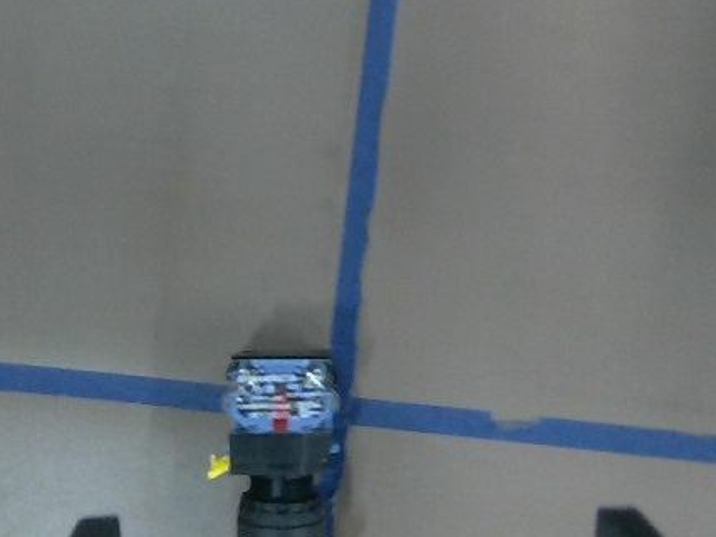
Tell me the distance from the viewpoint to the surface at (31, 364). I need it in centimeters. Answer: 26.9 centimeters
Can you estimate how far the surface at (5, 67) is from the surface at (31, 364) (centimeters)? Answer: 10.6 centimeters
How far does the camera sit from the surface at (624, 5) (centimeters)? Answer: 27.5 centimeters
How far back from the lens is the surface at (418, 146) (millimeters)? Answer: 274 millimeters
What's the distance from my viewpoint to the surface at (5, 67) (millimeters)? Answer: 267 millimeters
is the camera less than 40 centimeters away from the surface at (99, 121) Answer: Yes
